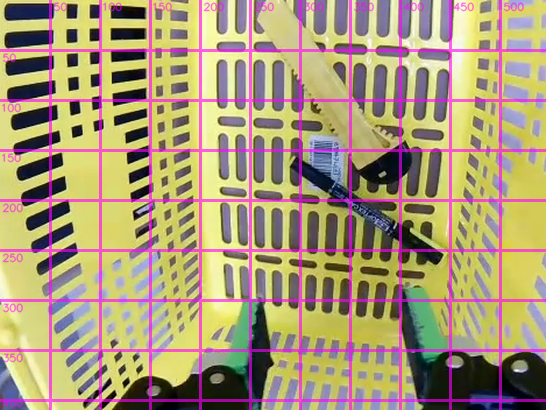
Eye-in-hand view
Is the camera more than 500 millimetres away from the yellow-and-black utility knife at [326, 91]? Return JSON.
{"answer": false}
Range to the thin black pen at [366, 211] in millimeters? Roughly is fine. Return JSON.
{"answer_mm": 286}
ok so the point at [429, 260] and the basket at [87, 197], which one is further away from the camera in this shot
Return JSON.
{"answer": "point at [429, 260]"}
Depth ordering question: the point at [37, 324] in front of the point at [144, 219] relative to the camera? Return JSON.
{"answer": true}
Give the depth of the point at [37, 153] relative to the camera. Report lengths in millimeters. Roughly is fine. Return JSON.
{"answer_mm": 174}
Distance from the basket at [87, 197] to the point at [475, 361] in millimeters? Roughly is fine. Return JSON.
{"answer_mm": 195}
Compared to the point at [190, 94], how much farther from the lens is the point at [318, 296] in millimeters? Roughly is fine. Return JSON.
{"answer_mm": 46}
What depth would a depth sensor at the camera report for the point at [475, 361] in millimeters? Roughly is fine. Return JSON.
{"answer_mm": 100}
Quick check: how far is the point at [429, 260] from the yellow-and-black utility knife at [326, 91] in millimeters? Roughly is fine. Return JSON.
{"answer_mm": 140}
